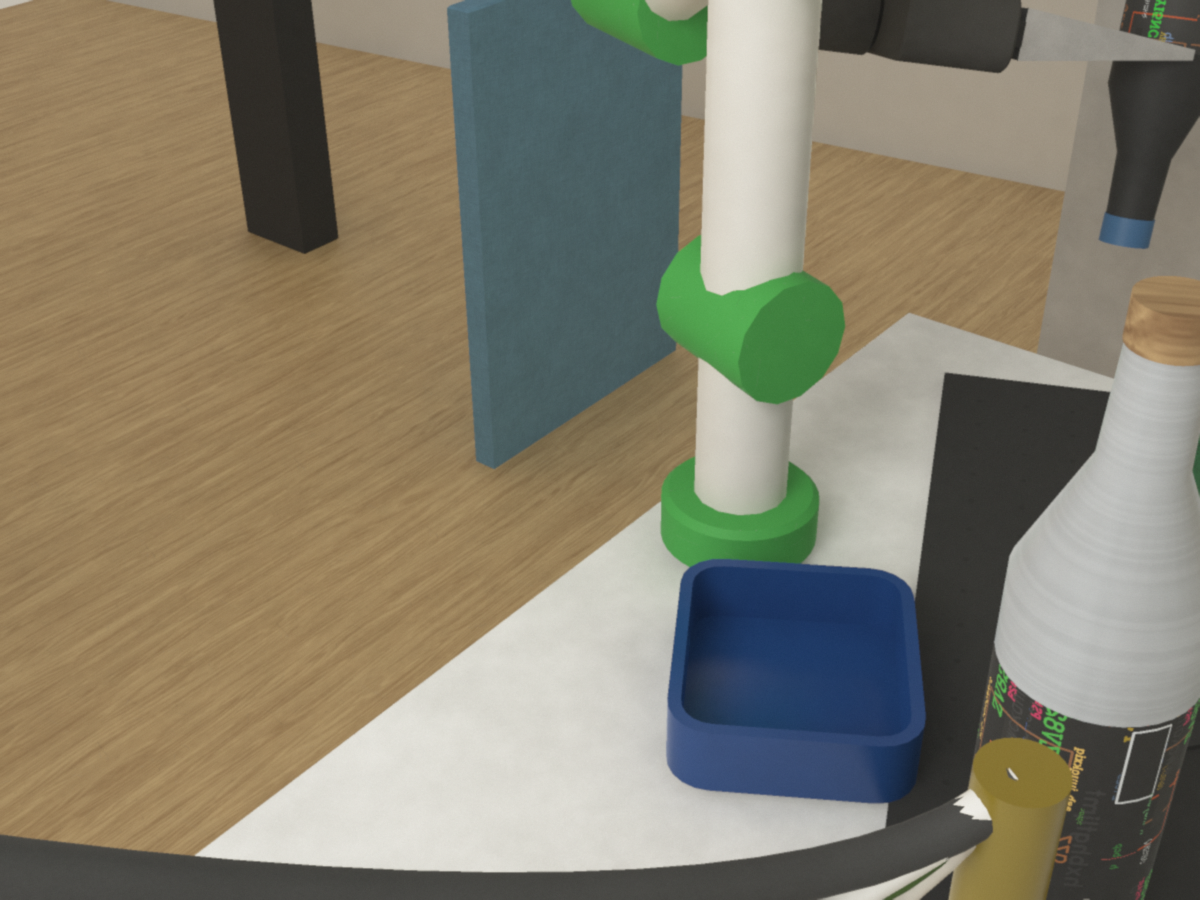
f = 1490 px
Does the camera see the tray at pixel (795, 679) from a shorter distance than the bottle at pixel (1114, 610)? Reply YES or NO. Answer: NO
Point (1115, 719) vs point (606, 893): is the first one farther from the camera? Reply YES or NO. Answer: YES
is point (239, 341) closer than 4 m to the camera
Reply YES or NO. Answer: YES
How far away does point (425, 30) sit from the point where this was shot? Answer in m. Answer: Point (425, 30) sits about 4.35 m away.
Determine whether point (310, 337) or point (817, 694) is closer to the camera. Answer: Looks like point (817, 694).
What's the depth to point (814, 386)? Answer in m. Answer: The depth is 1.02 m.
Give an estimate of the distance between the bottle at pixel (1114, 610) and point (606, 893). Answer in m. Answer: It comes to 0.23 m.
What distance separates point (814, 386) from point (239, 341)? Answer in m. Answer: ~2.16 m
